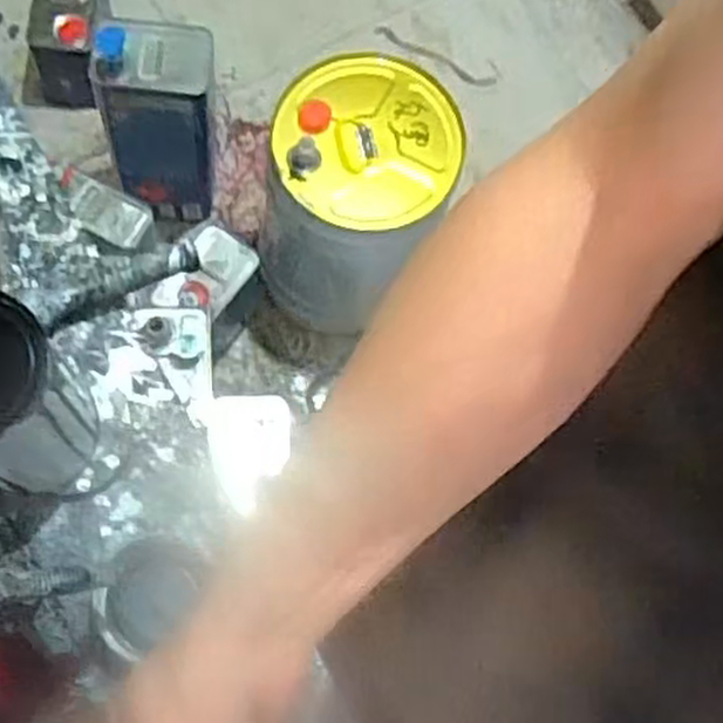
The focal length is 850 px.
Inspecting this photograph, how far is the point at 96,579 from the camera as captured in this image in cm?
53.3

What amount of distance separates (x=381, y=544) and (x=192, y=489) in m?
0.322

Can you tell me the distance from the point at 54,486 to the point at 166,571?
0.357ft

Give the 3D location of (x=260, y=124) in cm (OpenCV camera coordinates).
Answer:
(-20.1, -41.0, 167.8)

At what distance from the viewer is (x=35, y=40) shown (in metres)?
1.535

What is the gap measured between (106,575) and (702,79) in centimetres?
42.4

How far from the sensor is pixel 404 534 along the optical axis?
37.6 centimetres

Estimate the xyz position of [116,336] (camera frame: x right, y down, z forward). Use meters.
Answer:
(-0.202, -0.017, 0.691)

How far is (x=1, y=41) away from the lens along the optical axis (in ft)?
5.491

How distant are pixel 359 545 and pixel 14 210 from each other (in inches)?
20.03

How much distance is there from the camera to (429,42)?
1.795 m

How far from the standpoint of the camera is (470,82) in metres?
1.730

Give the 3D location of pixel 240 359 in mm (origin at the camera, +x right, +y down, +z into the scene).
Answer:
(-208, 5, 1435)

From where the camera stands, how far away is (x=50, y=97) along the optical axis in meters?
1.596

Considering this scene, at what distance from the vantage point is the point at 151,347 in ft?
3.598

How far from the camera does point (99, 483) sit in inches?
25.13
